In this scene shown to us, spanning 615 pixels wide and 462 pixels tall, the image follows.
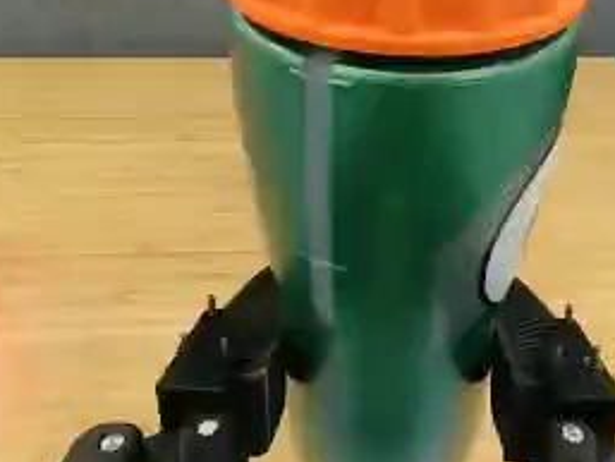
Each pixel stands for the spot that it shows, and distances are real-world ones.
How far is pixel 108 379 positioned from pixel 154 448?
24.4cm

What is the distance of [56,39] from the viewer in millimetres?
740

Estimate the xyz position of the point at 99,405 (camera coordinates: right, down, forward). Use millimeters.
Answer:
(-115, 97, 351)

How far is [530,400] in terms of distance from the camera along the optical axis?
0.421ft

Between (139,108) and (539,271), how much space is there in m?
0.430

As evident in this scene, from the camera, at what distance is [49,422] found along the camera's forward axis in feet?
1.130

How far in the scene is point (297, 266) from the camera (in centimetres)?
11.0

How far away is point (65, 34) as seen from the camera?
2.410 feet

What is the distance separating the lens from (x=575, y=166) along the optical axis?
50.0cm

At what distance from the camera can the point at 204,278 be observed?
42.1 cm

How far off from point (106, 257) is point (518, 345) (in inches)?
14.18

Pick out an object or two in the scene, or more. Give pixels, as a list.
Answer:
- green bottle [403,154]

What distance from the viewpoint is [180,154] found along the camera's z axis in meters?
0.544

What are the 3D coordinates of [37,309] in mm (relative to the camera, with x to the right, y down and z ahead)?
(-175, 50, 409)
